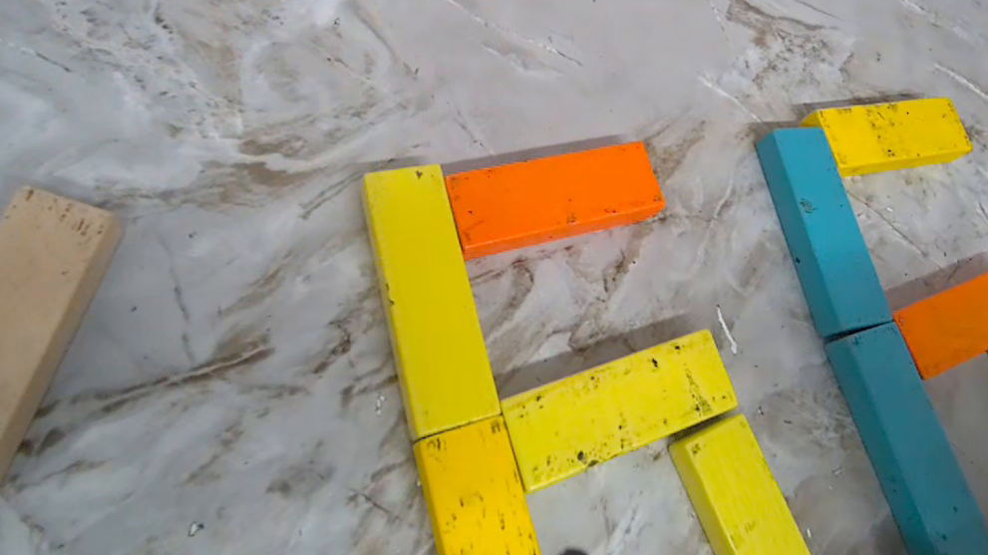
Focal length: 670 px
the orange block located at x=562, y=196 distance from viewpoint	10.4 in.
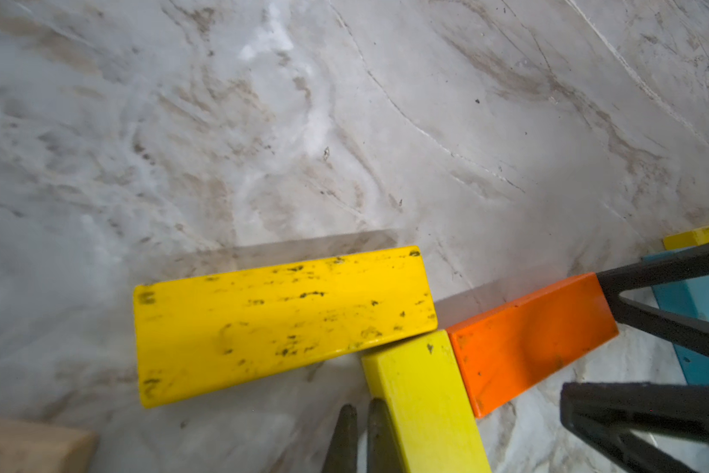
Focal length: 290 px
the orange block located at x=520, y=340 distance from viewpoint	4.4 in.
